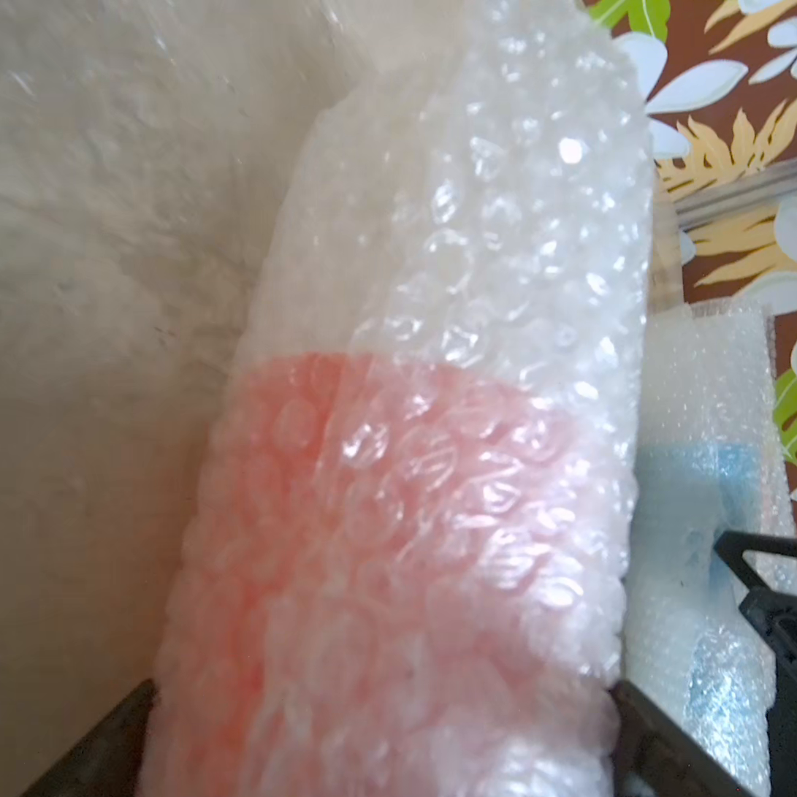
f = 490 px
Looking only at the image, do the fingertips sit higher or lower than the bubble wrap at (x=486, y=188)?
lower
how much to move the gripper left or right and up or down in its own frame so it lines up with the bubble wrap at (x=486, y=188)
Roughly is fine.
2 centimeters to the right, 8 centimeters up
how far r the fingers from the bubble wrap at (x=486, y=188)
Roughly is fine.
9 centimeters
